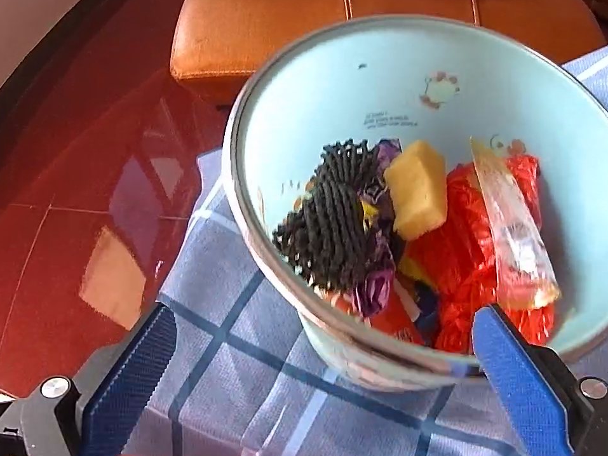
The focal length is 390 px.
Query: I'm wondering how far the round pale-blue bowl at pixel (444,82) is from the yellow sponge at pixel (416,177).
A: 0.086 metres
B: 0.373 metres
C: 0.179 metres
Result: A
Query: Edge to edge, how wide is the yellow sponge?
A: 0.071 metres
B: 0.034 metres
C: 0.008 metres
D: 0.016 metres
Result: B
